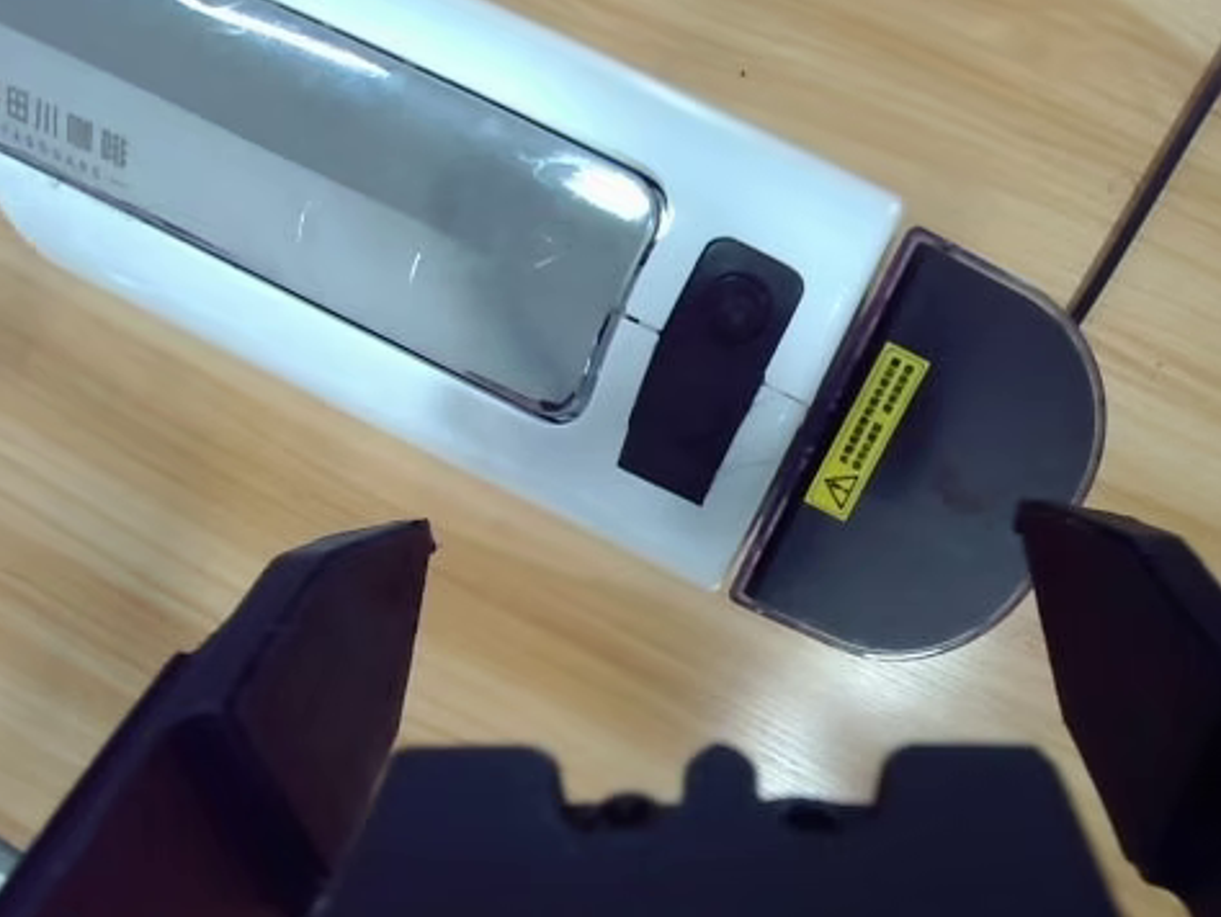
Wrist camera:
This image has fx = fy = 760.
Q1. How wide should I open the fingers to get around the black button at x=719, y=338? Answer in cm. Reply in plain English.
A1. Width-wise, the black button at x=719, y=338 comes in at 2.0 cm.

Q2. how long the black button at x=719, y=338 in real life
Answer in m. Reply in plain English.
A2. From one end to the other, the black button at x=719, y=338 is roughly 0.047 m.

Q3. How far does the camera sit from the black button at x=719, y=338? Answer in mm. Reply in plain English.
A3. The range from the camera to the black button at x=719, y=338 is 143 mm.

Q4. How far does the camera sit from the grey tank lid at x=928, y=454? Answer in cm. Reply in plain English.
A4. The camera sees the grey tank lid at x=928, y=454 at a depth of 19.6 cm.

